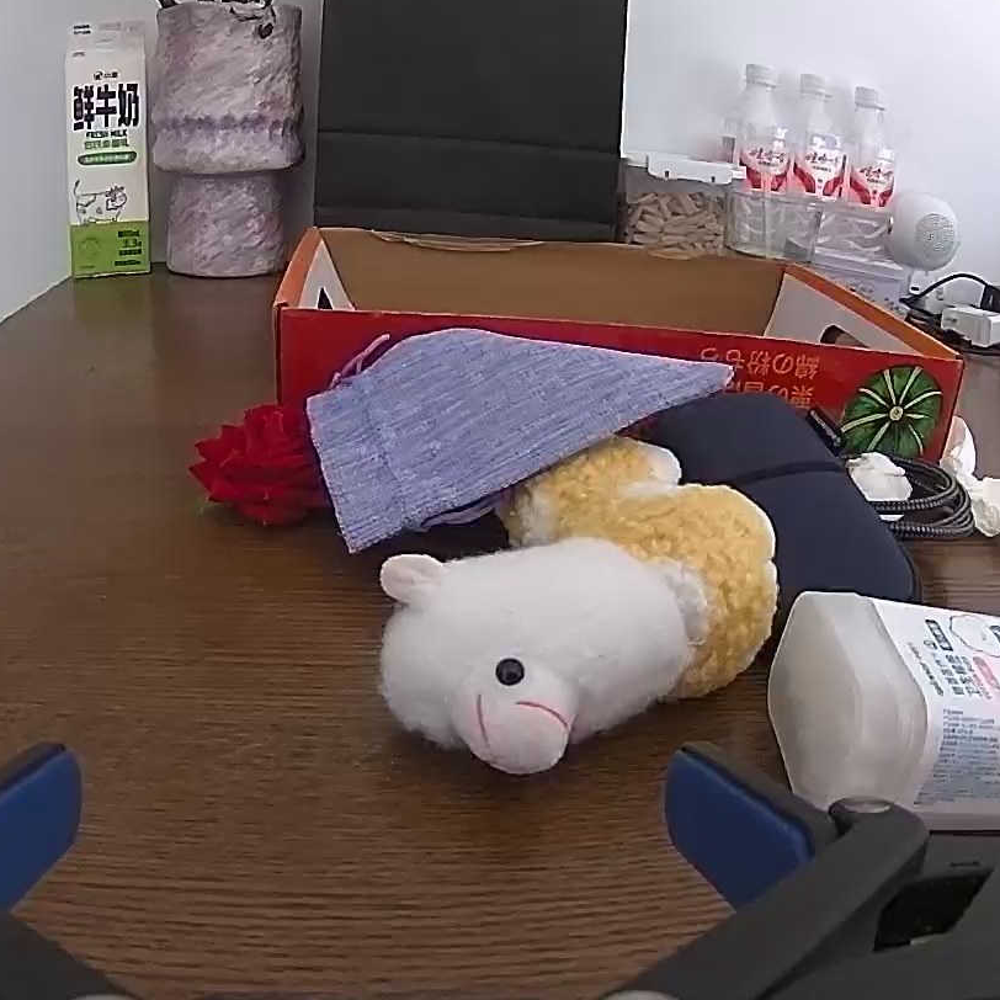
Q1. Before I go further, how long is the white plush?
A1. 83 mm

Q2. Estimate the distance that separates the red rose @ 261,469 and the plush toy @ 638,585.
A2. 164 mm

